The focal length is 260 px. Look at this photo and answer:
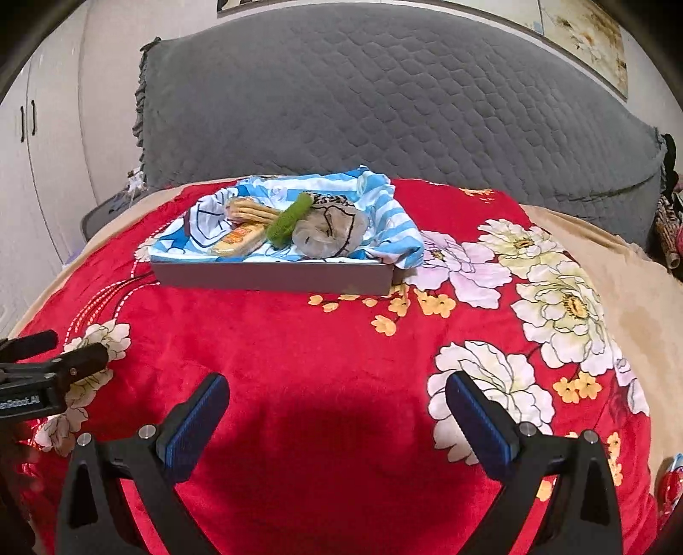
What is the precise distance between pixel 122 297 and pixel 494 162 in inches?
33.82

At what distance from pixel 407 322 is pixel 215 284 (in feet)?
0.71

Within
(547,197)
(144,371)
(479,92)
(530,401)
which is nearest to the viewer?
(530,401)

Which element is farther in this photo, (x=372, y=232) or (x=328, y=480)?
(x=372, y=232)

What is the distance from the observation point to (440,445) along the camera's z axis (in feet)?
0.47

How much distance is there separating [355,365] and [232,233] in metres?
0.24

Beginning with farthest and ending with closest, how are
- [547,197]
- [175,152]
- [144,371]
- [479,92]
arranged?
1. [175,152]
2. [547,197]
3. [479,92]
4. [144,371]

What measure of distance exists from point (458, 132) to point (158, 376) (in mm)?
777

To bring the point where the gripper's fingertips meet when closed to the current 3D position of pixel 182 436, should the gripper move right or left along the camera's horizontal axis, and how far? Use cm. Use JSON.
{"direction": "left", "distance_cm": 5.2}

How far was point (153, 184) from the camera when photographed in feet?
2.22

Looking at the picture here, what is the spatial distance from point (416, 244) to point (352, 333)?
0.10 m

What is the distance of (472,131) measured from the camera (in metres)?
0.53

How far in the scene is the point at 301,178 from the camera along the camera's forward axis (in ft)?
1.42

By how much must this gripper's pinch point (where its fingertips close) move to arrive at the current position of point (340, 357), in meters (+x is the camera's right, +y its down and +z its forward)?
(0.000, 0.010, 0.076)

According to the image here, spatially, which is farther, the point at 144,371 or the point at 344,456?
the point at 144,371

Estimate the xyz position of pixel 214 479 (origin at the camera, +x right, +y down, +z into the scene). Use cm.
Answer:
(-8.1, 11.7, 12.5)

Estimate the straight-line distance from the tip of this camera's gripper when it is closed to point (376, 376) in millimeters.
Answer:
68

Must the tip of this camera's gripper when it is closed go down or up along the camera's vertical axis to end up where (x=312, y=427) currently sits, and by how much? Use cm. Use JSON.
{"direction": "down", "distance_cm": 5.0}

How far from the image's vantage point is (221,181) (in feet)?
2.09

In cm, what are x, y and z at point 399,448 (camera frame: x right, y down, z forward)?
(3.9, 9.7, 14.6)

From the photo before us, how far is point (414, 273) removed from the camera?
0.26 meters

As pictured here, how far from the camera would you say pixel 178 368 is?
19.5 cm

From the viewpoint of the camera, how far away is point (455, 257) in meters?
0.30

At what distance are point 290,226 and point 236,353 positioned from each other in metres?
0.17

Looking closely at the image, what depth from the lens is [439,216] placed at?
392 mm

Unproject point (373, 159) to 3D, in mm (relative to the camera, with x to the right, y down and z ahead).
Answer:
(88, -361, 612)

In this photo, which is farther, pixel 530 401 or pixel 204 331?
pixel 204 331
